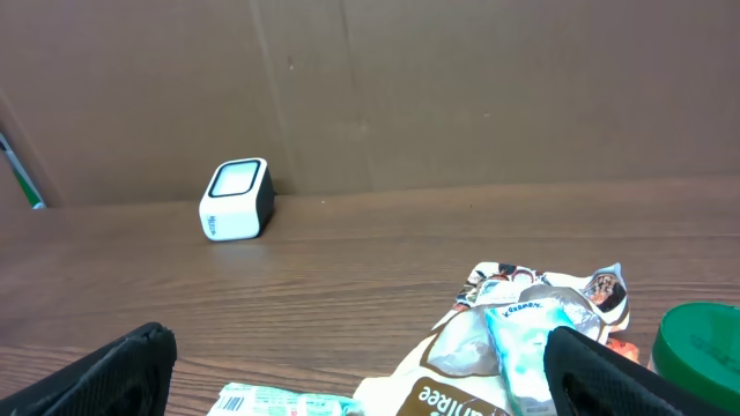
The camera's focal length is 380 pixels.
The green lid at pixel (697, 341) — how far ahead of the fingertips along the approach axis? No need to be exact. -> The along-axis distance from the fingertips to the green lid at pixel (697, 341) works out to 8 cm.
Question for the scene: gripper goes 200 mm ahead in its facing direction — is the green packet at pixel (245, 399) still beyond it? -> No
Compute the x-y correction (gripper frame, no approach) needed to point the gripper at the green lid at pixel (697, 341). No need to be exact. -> To center the green lid at pixel (697, 341) on the tool axis, the gripper moves 18 cm to the right and 8 cm down.
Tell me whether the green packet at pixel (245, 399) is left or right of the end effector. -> To center on the green packet at pixel (245, 399), the arm must translate left.
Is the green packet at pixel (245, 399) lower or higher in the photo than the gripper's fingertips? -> The green packet at pixel (245, 399) is lower in the photo.
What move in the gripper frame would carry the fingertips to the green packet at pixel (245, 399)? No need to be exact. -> In the tool frame, the offset from the fingertips to the green packet at pixel (245, 399) is 9 cm to the left, 17 cm down and 12 cm forward.
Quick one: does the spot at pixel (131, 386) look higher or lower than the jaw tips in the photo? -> The spot at pixel (131, 386) is lower in the photo.
